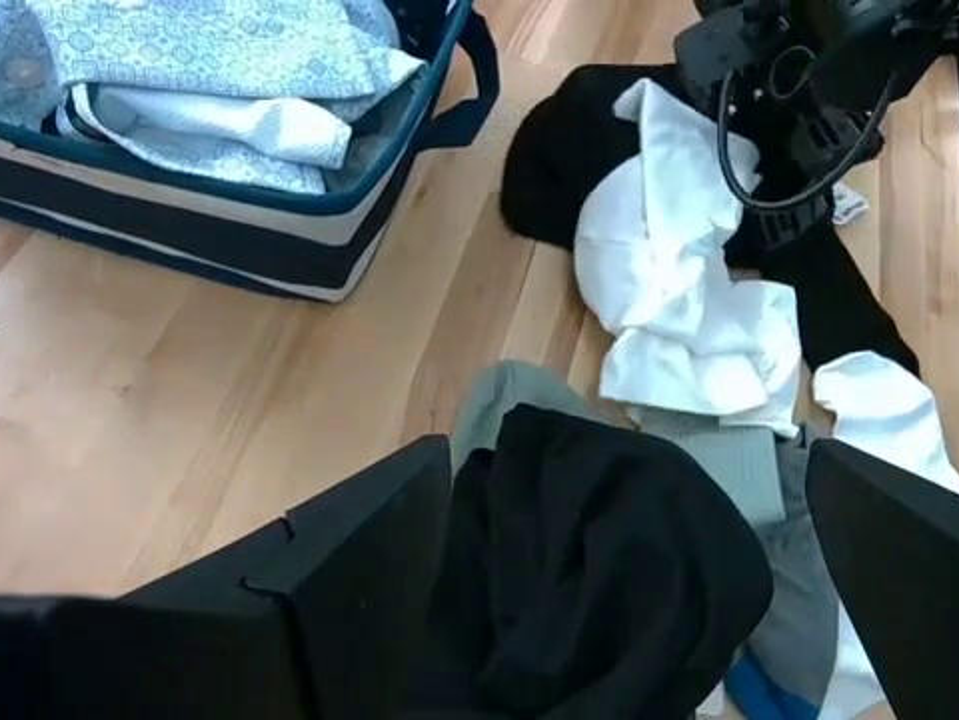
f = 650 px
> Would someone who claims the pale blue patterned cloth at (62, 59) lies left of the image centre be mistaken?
No
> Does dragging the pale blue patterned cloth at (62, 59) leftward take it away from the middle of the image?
Yes
